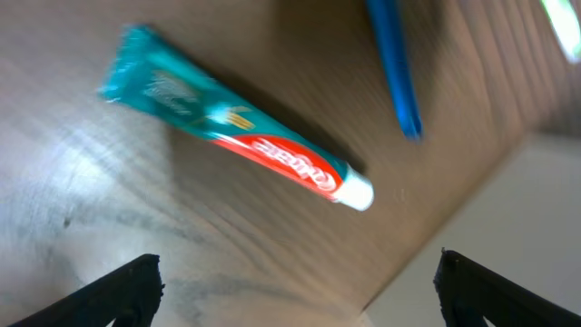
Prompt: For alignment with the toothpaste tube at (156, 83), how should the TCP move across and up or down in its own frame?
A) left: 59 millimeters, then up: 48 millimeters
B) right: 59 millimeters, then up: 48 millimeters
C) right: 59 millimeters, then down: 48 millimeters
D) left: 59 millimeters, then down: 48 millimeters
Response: A) left: 59 millimeters, then up: 48 millimeters

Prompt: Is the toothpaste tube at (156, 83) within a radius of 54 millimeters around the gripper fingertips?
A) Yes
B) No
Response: B) No

